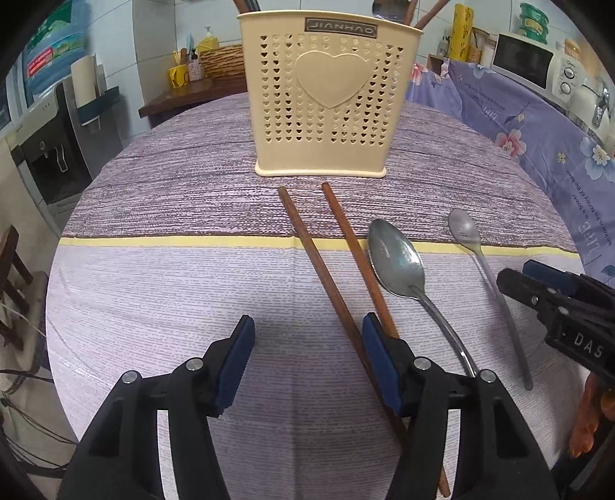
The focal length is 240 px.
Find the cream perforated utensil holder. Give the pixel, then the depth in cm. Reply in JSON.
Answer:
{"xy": [327, 104], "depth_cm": 15.9}

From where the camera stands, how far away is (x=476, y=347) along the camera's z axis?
0.116m

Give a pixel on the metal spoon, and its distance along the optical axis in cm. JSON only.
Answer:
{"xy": [400, 262], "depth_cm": 13.6}

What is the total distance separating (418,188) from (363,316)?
15.6 centimetres

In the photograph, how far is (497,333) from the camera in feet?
0.395

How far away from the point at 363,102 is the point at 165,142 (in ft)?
0.966

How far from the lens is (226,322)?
0.415ft

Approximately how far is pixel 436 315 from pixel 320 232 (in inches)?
3.89

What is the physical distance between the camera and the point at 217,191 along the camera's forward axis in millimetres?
199

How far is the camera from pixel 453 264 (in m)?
0.157

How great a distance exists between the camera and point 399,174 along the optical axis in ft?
0.750

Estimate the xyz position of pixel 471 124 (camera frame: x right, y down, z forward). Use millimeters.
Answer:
(660, -539, 664)

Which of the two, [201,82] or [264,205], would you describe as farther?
[201,82]

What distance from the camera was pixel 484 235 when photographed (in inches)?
7.06

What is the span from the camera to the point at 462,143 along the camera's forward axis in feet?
1.059

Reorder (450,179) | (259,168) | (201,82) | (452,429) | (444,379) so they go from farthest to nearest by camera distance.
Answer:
(201,82)
(450,179)
(259,168)
(452,429)
(444,379)

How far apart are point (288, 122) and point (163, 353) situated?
0.196 m

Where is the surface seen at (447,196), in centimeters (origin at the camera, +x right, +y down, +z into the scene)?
(14.8, -6.5, 21.2)

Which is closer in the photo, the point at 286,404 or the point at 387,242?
the point at 286,404
